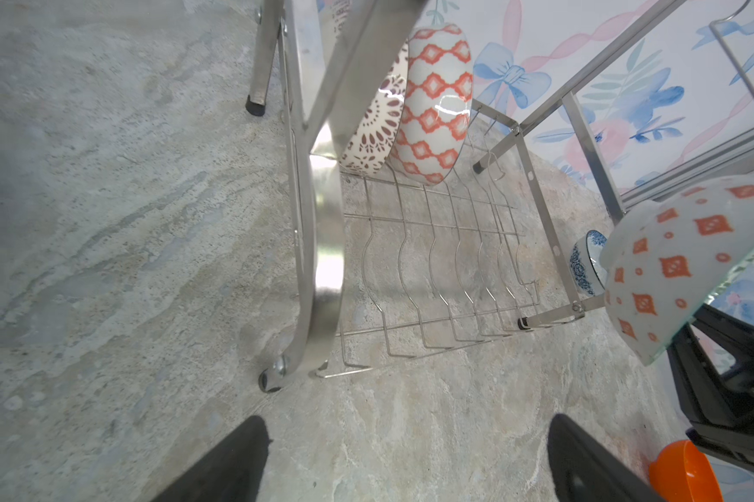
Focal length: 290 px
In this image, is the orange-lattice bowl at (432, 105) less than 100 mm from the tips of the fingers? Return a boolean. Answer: False
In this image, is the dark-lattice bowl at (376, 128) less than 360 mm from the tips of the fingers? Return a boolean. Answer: True
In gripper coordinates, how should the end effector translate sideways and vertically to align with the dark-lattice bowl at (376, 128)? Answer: Left by 18 mm / up by 76 mm
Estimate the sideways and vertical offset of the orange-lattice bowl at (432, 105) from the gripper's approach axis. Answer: Right by 20 mm / up by 89 mm
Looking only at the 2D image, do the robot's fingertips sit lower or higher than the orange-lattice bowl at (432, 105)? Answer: Lower
